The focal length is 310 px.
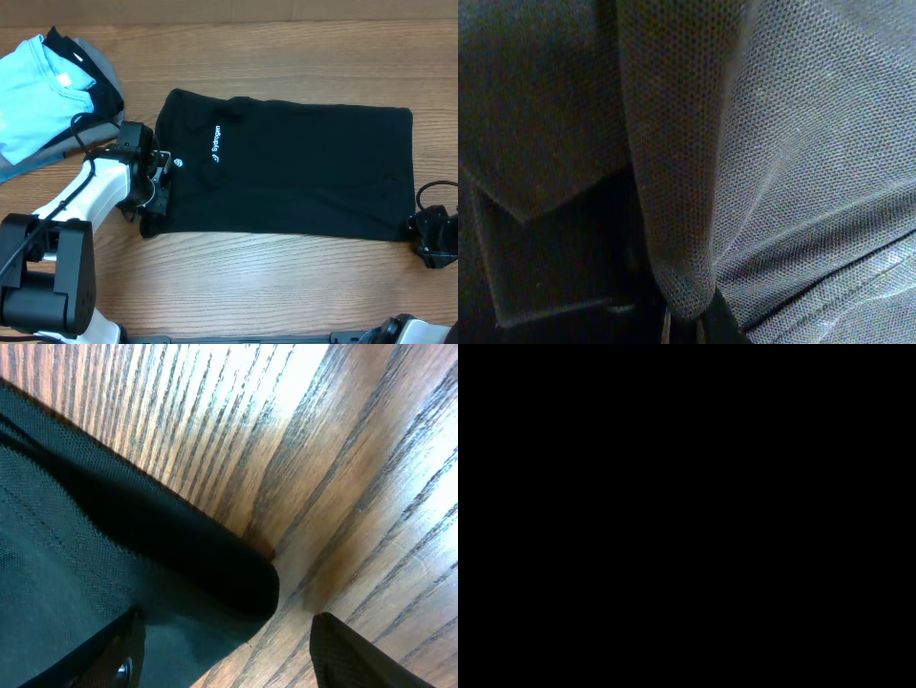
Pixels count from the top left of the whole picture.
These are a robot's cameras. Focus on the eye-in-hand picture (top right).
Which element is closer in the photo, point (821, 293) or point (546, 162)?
point (546, 162)

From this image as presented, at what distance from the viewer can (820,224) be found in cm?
10.1

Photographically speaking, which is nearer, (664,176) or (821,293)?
(664,176)

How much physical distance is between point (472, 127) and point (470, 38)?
0.066ft

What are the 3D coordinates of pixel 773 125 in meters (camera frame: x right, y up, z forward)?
(0.023, 0.012, 0.083)

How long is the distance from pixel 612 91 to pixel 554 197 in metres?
0.032

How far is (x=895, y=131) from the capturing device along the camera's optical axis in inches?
3.57

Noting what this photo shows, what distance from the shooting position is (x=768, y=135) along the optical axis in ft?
0.275

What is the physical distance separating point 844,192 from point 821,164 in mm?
12

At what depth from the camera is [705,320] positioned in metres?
0.062

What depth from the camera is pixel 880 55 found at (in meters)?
0.082

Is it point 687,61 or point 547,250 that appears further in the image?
point 547,250

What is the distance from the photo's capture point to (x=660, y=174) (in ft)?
0.247

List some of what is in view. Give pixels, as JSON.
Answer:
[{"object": "mesh fabric", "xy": [808, 143]}]

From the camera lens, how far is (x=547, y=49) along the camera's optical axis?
0.072m

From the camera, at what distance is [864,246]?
0.345 feet

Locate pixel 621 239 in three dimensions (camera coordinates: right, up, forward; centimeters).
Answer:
(-1.9, -2.0, 9.1)

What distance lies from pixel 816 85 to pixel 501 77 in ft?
0.257
